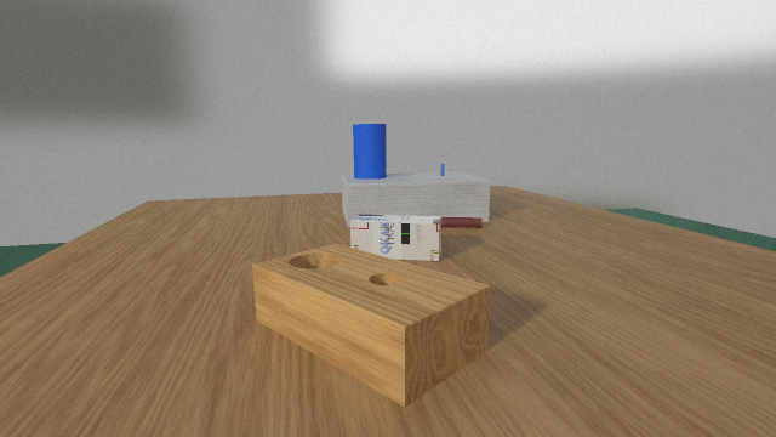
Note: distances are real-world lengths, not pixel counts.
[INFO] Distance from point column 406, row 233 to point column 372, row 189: 13.0 cm
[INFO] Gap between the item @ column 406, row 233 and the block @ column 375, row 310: 7.5 cm
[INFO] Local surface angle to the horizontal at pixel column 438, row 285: 0°
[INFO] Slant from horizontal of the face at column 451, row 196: 90°
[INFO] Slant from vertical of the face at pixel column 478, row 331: 0°
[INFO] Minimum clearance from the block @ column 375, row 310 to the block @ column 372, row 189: 18.8 cm
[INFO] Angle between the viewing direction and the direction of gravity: 78°
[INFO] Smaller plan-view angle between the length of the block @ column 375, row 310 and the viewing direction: 46°
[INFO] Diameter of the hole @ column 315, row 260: 2.9 cm
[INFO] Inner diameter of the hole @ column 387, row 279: 1.8 cm
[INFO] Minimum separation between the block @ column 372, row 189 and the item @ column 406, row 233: 8.6 cm
